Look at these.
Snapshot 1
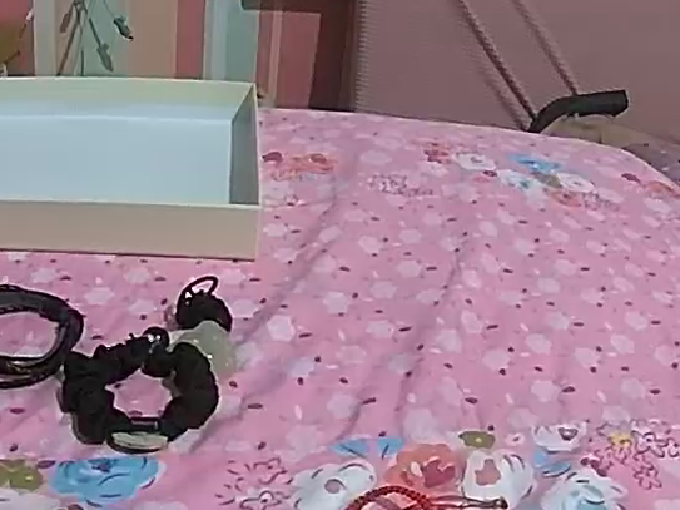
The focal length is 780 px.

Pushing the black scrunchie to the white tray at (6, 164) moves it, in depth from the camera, farther
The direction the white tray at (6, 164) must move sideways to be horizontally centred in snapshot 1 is right.
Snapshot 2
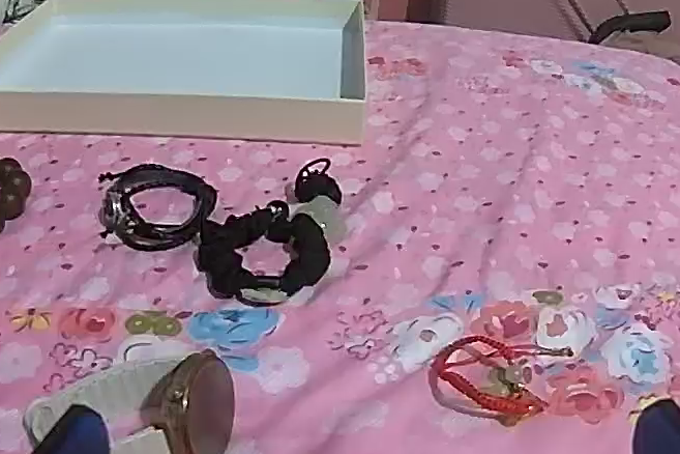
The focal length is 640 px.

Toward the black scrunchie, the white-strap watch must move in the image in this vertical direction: up.
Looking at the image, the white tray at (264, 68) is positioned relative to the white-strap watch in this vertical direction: up.
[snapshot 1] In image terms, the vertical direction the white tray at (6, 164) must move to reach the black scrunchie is down.
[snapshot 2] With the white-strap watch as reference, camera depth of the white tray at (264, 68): farther.
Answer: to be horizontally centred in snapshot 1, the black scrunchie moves right.
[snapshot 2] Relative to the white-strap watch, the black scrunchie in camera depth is farther.
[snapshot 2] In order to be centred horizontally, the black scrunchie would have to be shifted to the right.
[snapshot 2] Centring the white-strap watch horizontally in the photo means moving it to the right.
